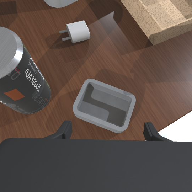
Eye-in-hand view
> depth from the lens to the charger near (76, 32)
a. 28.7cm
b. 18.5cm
a
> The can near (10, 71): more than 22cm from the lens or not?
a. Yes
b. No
b
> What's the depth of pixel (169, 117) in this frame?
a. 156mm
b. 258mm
b
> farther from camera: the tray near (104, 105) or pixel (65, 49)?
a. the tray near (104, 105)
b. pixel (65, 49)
b
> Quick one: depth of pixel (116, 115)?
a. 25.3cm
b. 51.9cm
a
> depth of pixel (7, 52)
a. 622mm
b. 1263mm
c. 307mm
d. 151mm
d
